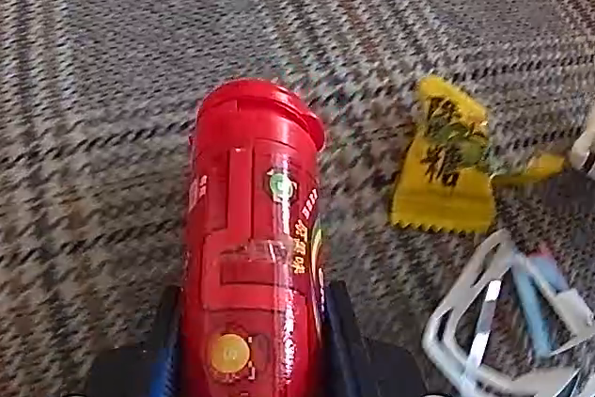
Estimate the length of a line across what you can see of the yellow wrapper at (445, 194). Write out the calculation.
Physical size ≈ 3.2 cm
Edges: (422, 231), (488, 130)
Size in the image = √((488 - 422)² + (231 - 130)²) = 121 px
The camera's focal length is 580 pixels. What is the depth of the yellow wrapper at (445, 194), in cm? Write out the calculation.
Distance from the camera = focal length × physical size / size in the image = 580 × 3.2 / 121 = 15.3 cm
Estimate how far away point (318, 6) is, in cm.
18.8
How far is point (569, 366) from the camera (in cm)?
13.2
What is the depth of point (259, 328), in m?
0.097
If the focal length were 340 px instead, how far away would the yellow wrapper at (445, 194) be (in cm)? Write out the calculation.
Distance from the camera = focal length × physical size / size in the image = 340 × 3.2 / 121 = 9.0 cm
